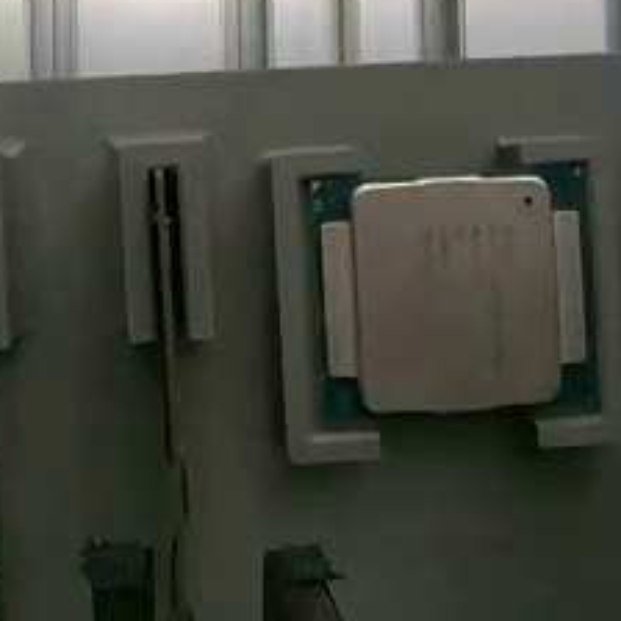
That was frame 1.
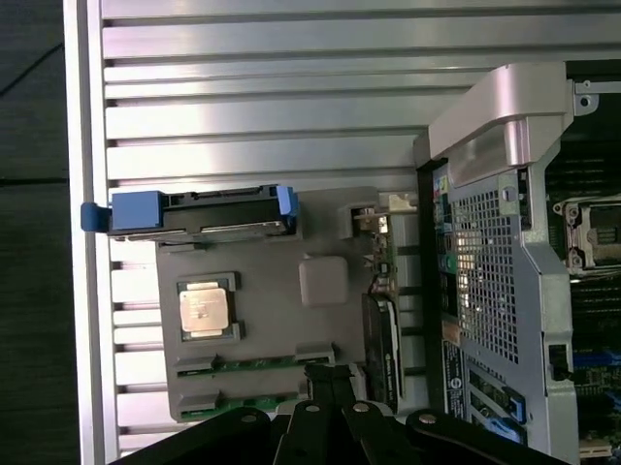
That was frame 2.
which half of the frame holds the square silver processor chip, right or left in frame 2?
left
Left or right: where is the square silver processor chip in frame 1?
right
